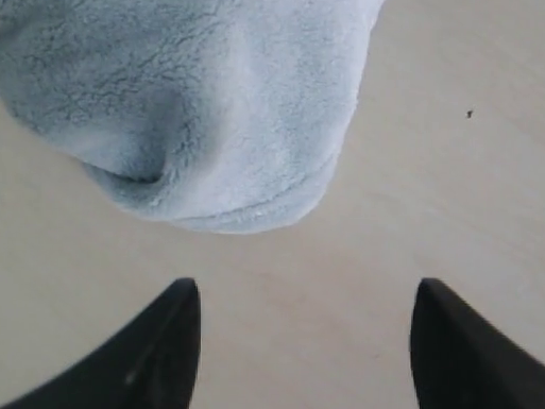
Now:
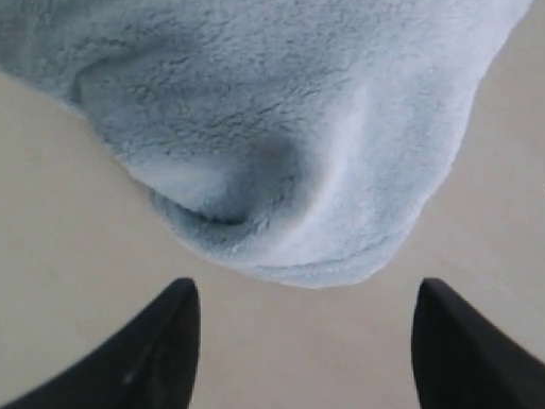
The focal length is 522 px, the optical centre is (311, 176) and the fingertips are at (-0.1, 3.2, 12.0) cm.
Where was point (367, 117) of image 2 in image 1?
[252, 58]
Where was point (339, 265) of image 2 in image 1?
[266, 207]
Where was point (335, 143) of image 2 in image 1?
[219, 87]
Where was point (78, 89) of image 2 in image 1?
out of view
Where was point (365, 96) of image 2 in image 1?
[243, 37]
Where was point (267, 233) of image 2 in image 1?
[179, 182]
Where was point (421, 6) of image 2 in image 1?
out of view
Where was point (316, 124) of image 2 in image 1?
[193, 70]
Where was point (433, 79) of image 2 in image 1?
[312, 13]
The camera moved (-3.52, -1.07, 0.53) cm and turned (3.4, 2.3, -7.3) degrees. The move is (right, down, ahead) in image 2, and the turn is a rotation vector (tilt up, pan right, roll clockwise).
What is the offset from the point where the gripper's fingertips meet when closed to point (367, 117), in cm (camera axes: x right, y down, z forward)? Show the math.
Same point in image 1: (252, 58)
Lens distortion: small
Corrected for the turn = (252, 58) rotated by (-3.4, -2.3, 7.3) degrees = (245, 82)
Disparity in x = 245 - 367 = -122 px
Pixels from centre = 245 - 311 = -66 px
Depth = (focal length × move right - pixels from centre × move ahead) / disparity = (522 × (-3.52) - (-66) × 0.53) / (-122) = (-1837.44 - (-34.98)) / (-122) = -1802.46 / (-122) = 14.8 cm
Right of the camera = (x - centre x) × depth / focal length = (367 - 311) × 14.8 / 522 = 1.6 cm
Down from the camera = (y - centre y) × depth / focal length = (117 - 176) × 14.8 / 522 = -1.7 cm
Offset = (right, down, depth) - fingertips = (1.6, -1.7, 14.8) - (-0.1, 3.2, 12.0) = (1.7, -4.9, 2.8) cm
If I closed now, would that point be between the fingertips? no
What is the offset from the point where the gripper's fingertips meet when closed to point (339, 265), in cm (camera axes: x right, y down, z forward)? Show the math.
Same point in image 1: (266, 207)
Lens distortion: small
Corrected for the turn = (266, 207) rotated by (-3.4, -2.3, 7.3) degrees = (239, 231)
Disparity in x = 239 - 339 = -100 px
Pixels from centre = 239 - 311 = -72 px
Depth = (focal length × move right - pixels from centre × move ahead) / disparity = (522 × (-3.52) - (-72) × 0.53) / (-100) = (-1837.44 - (-38.16)) / (-100) = -1799.28 / (-100) = 18.0 cm
Right of the camera = (x - centre x) × depth / focal length = (339 - 311) × 18.0 / 522 = 1.0 cm
Down from the camera = (y - centre y) × depth / focal length = (265 - 176) × 18.0 / 522 = 3.1 cm
Offset = (right, down, depth) - fingertips = (1.0, 3.1, 18.0) - (-0.1, 3.2, 12.0) = (1.1, -0.1, 6.0) cm
If I closed now, would that point be between the fingertips? no
